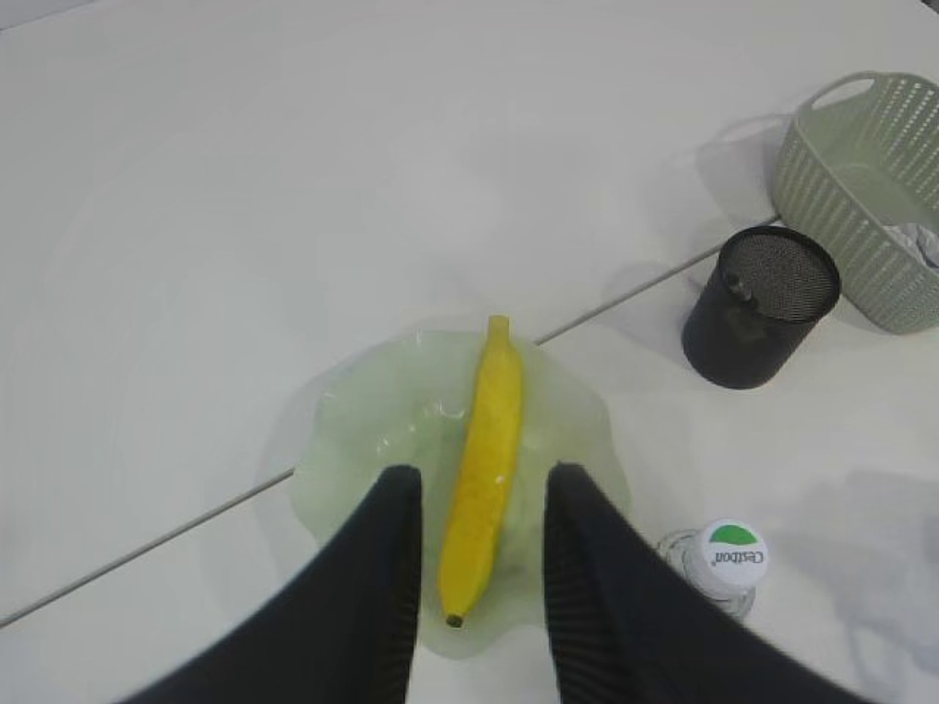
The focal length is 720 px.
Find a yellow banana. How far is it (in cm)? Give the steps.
Position in the image: (490, 453)
Edge pixels: (455, 626), (511, 343)
Span in the image = √((511 - 455)² + (626 - 343)²) = 288 px
Real span ≈ 18.7 cm
Distance from the camera = focal length · real span / span in the image = 720 · 18.7 / 288 = 46.8 cm
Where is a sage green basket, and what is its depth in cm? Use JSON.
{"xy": [859, 157], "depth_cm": 68.5}
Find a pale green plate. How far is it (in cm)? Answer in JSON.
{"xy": [396, 409], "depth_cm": 53.4}
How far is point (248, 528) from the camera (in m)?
0.510
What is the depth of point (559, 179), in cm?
68.2
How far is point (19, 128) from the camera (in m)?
0.706
